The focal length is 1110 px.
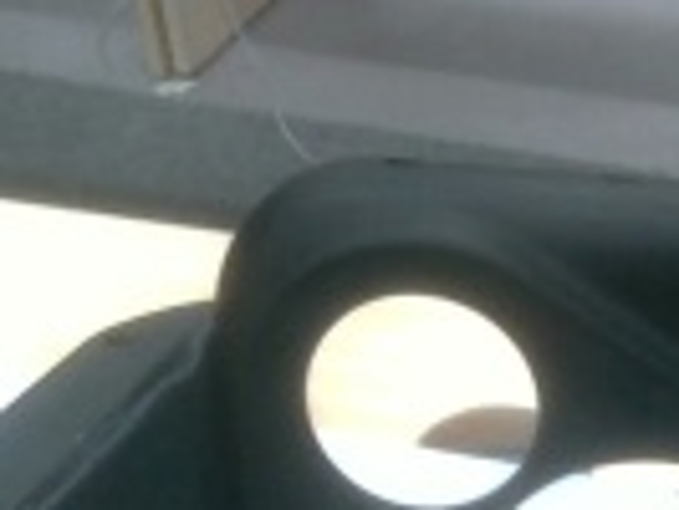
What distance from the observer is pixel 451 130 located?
168.0 centimetres

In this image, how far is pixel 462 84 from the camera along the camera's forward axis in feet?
5.846

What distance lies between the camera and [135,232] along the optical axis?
39.9 centimetres

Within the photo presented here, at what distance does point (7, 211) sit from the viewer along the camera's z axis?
416 mm

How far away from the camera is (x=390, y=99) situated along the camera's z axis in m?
1.755

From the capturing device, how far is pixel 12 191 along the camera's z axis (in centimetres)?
162.7

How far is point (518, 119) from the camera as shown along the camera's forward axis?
5.538ft

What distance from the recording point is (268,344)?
0.087 m

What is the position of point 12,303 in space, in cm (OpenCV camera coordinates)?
(-9.8, 1.5, 37.3)

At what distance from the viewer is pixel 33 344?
0.355 metres
